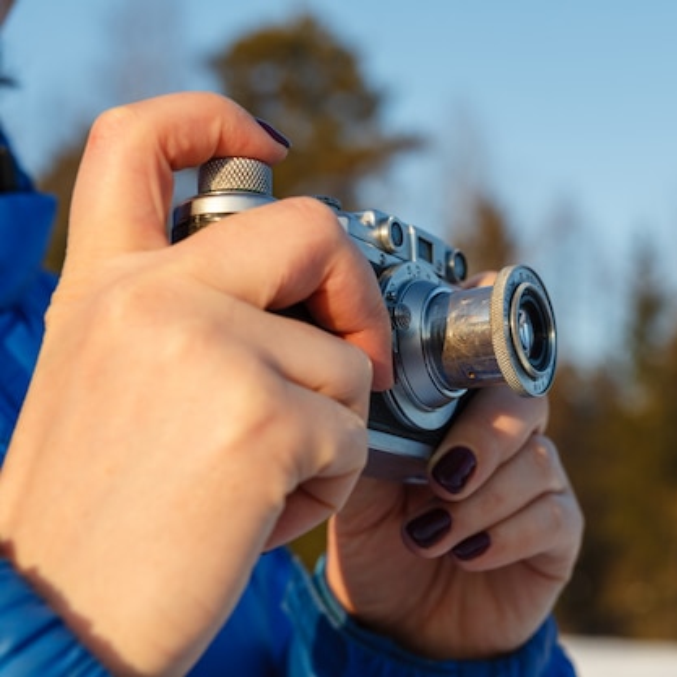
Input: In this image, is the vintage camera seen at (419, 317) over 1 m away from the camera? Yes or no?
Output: no
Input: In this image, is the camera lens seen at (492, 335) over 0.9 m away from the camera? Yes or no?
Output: no
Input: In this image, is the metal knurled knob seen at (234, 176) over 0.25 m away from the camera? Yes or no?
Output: yes
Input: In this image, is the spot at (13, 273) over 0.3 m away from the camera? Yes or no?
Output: yes
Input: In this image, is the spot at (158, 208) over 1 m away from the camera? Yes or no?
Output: no
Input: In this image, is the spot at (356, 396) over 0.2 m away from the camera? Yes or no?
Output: yes
